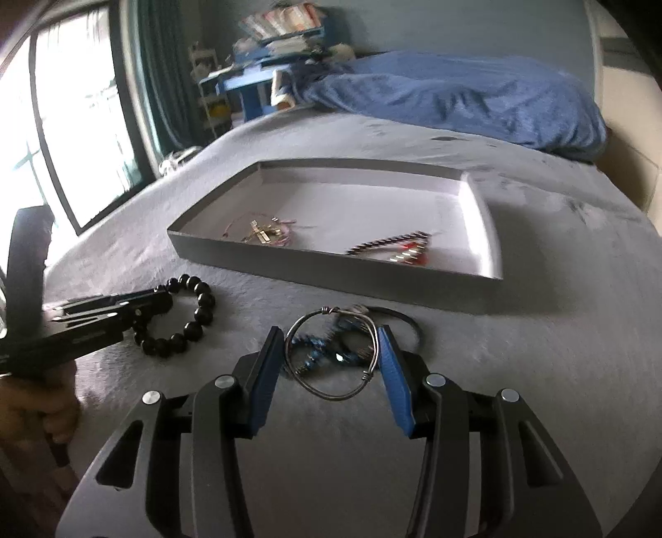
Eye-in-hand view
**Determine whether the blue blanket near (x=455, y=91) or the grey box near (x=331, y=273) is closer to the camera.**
the grey box

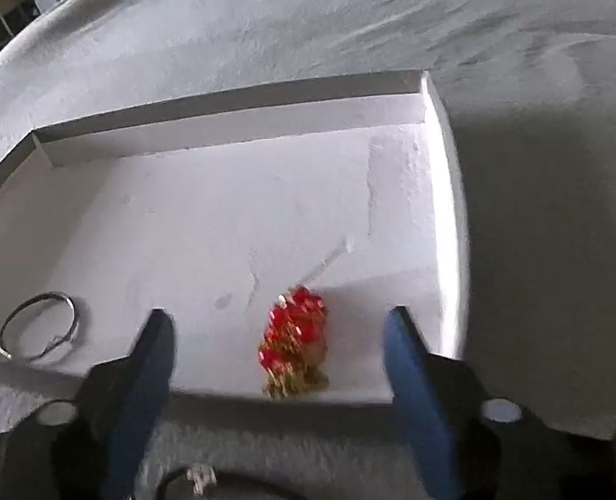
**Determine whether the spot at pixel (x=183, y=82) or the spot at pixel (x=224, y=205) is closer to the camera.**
the spot at pixel (x=224, y=205)

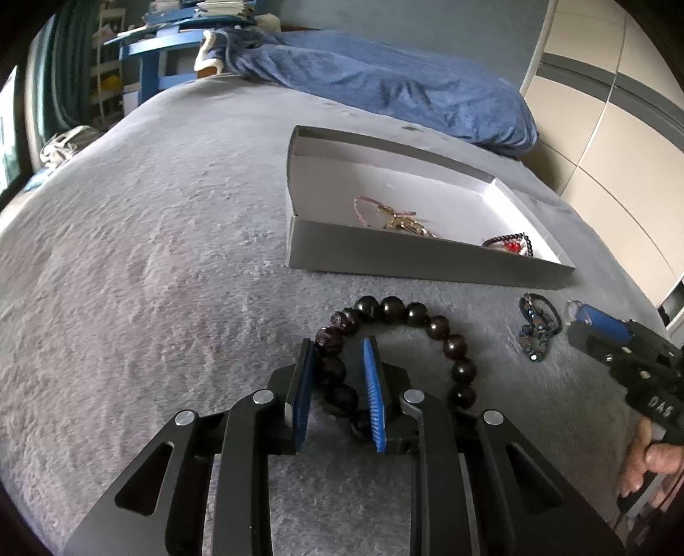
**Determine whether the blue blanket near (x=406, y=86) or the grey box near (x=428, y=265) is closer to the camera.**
the grey box

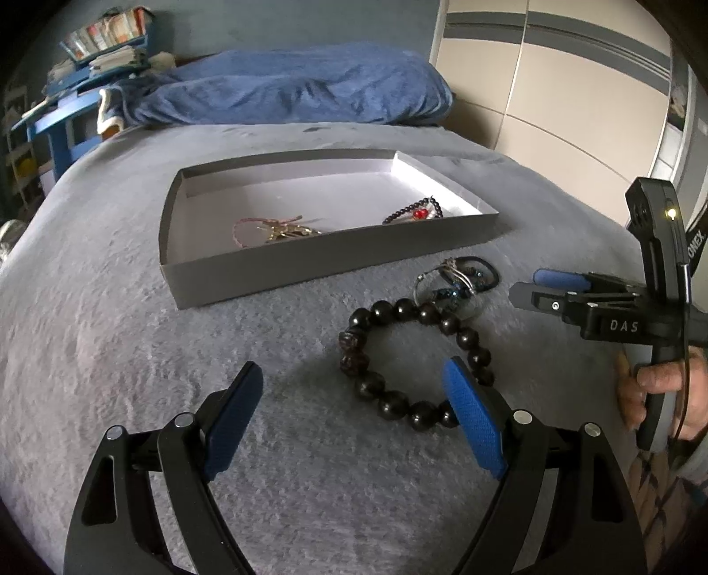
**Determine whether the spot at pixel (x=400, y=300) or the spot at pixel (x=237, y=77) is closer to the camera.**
the spot at pixel (x=400, y=300)

